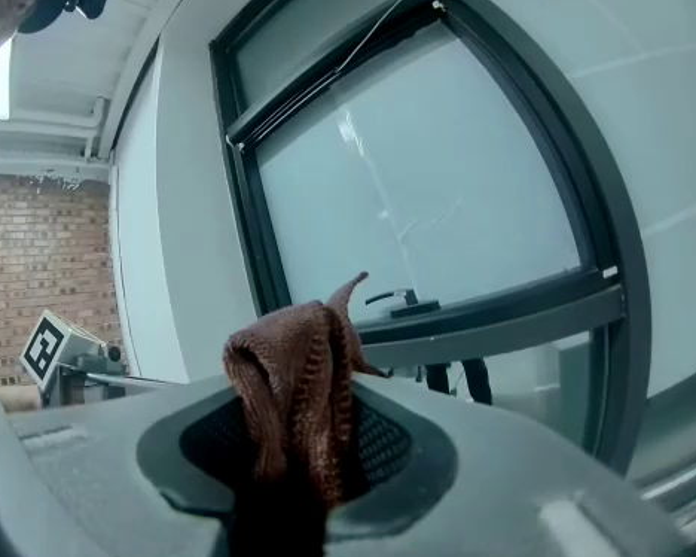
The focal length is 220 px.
range to the point at (305, 152): 0.674 metres.
brown cloth pixel: (295, 390)
measured depth of the point at (442, 173): 0.516 metres.
